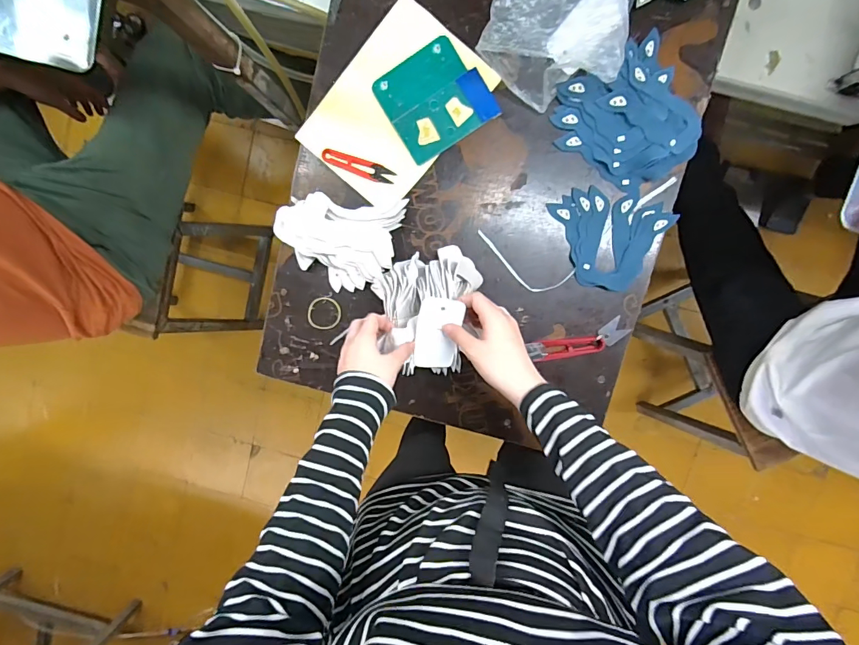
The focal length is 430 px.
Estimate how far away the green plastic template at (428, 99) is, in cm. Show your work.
Edge pixels: (403, 60), (457, 142)
Actual span ≈ 12.9 cm
Apparent span = √((457 − 403)² + (142 − 60)²) = 98 px
Depth = focal length × actual span ÷ apparent span = 430 × 12.9 ÷ 98 = 56.6 cm
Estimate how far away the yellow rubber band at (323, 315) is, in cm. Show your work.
Edge pixels: (306, 313), (341, 313)
Actual span ≈ 5.0 cm
Apparent span = 341 − 306 = 35 px
Depth = focal length × actual span ÷ apparent span = 430 × 5.0 ÷ 35 = 61.4 cm
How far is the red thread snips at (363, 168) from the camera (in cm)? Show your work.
Edge pixels: (321, 152), (395, 175)
Actual span ≈ 10.4 cm
Apparent span = √((395 − 321)² + (175 − 152)²) = 77 px
Depth = focal length × actual span ÷ apparent span = 430 × 10.4 ÷ 77 = 58.1 cm
